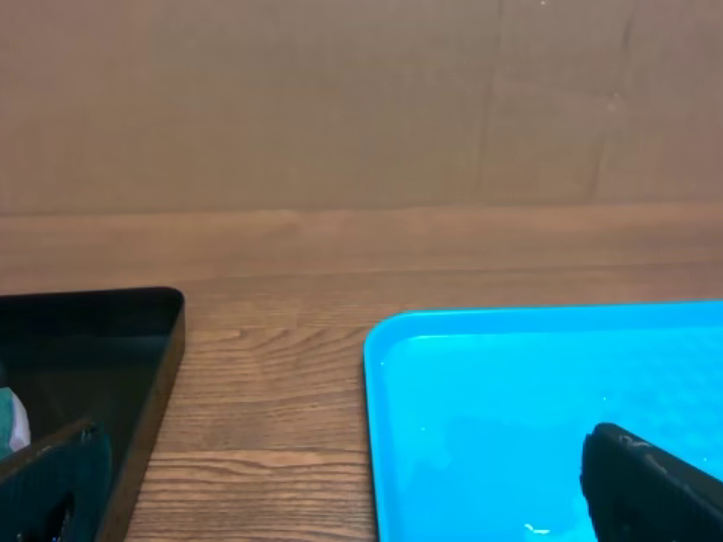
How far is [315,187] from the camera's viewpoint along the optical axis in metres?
0.613

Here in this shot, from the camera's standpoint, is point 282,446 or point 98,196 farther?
point 98,196

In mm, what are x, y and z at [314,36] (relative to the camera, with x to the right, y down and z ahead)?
(-52, -255, 530)

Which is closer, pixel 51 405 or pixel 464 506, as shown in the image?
pixel 464 506

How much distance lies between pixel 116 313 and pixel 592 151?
0.555m

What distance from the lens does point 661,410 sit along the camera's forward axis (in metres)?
0.320

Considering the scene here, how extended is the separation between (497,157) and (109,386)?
1.594ft

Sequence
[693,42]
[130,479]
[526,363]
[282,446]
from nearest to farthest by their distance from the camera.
[130,479] < [282,446] < [526,363] < [693,42]

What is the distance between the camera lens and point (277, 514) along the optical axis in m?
0.259

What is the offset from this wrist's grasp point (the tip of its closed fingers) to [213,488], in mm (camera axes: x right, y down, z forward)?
(-80, 89, 176)

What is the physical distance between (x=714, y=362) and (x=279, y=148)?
0.473 meters

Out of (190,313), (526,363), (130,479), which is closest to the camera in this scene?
(130,479)

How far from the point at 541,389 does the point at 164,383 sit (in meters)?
0.252

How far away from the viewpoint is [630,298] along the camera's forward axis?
0.436 meters

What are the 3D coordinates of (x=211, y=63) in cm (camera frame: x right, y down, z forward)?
(-16.7, -23.1, 53.9)

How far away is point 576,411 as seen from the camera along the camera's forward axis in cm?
31.8

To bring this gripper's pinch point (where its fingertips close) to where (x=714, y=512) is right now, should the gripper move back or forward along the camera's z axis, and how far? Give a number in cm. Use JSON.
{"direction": "back", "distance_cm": 3.1}

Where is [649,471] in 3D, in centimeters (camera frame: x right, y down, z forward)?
(4.5, 3.1, 7.7)

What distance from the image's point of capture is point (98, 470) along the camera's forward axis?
3.52 inches

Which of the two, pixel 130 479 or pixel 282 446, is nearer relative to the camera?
pixel 130 479

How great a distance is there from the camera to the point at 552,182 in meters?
0.620

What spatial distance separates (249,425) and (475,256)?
0.294 m

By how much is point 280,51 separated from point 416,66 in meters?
0.151

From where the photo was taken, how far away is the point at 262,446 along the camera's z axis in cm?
29.8

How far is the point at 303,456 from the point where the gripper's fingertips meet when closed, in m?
0.213

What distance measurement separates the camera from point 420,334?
38.3cm

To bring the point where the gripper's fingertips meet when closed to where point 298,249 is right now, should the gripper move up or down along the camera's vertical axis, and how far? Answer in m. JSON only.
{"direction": "up", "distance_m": 0.057}
